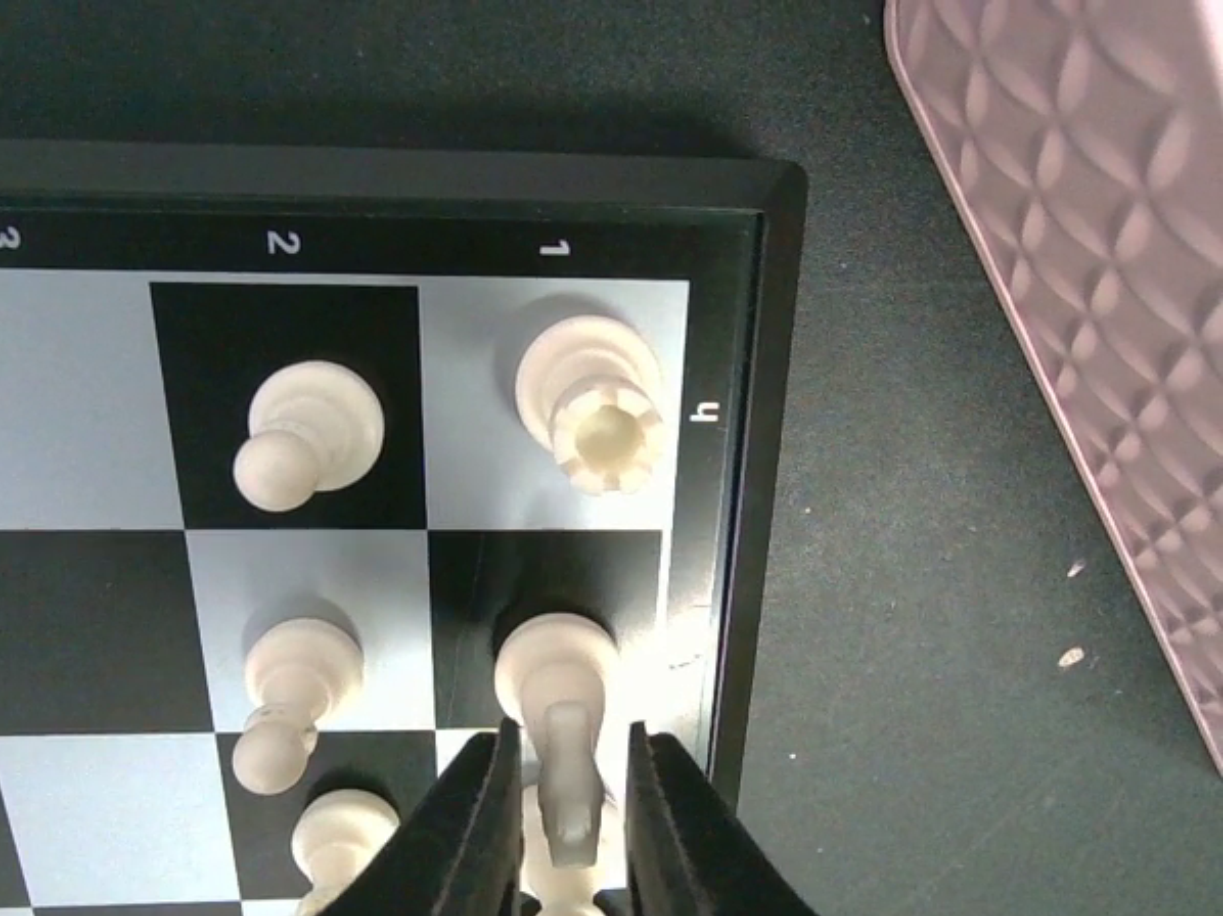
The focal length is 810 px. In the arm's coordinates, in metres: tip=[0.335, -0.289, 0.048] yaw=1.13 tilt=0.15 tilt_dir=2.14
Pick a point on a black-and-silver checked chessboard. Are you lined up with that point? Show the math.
Black-and-silver checked chessboard: pixel (111, 295)
Where the gripper would land: (575, 772)
Error right in the picture ≈ -0.053 m
Error up in the picture ≈ 0.054 m
Picture right, in the arm's axes = (cos(yaw), sin(yaw)) = (cos(1.13), sin(1.13)) = (0.427, 0.904)
Picture up, in the arm's axes = (-sin(yaw), cos(yaw)) = (-0.904, 0.427)
Move = error right × picture right + error up × picture up = -0.053 × (0.427, 0.904) + 0.054 × (-0.904, 0.427) = (-0.071, -0.025) m
Target = tip + move = (0.335, -0.289) + (-0.071, -0.025) = (0.264, -0.314) m
Length of the move = √((-0.071)² + (-0.025)²) = 0.075 m
Lined up (within 0.02 m)? 0.075 ≥ 0.02, so no
